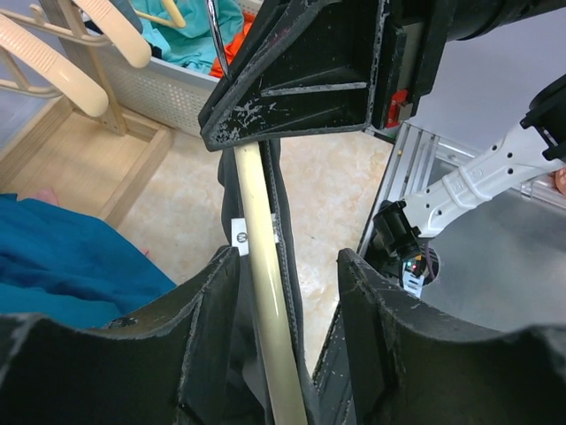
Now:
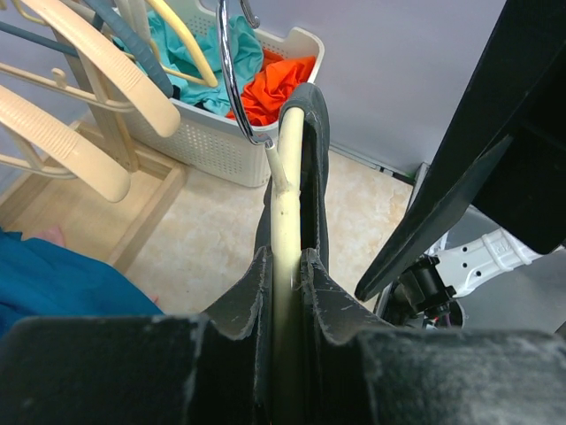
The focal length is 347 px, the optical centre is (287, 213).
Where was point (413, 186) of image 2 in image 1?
[393, 144]
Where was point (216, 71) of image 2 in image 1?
[198, 35]
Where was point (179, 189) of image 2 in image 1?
[166, 150]
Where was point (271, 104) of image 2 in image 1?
hidden
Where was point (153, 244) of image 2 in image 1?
[143, 203]
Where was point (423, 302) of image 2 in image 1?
[393, 243]
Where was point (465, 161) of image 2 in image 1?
moved
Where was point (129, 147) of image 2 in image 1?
[116, 109]
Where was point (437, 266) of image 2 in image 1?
[404, 209]
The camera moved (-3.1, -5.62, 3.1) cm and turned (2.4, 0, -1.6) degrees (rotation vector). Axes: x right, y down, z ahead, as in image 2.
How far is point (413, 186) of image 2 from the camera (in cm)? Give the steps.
In image 1: (393, 144)
Lens distortion: small
Without the rotation = (393, 144) rotated by (-2.4, 0, 1.6) degrees = (394, 162)
Disparity in y = 162 - 186 = -24 px
Pixels from centre = 162 - 213 = -51 px
Depth = (focal length * move down - pixels from centre * move ahead) / disparity = (347 * (-5.62) - (-51) * 3.1) / (-24) = (-1950.14 - (-158.1)) / (-24) = -1792.04 / (-24) = 74.7 cm
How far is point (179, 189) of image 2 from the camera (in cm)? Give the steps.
In image 1: (166, 150)
Lens distortion: small
Without the rotation = (166, 150) rotated by (-2.4, 0, 1.6) degrees = (168, 162)
Disparity in y = 162 - 189 = -27 px
Pixels from centre = 162 - 213 = -51 px
Depth = (focal length * move down - pixels from centre * move ahead) / disparity = (347 * (-5.62) - (-51) * 3.1) / (-27) = (-1950.14 - (-158.1)) / (-27) = -1792.04 / (-27) = 66.4 cm
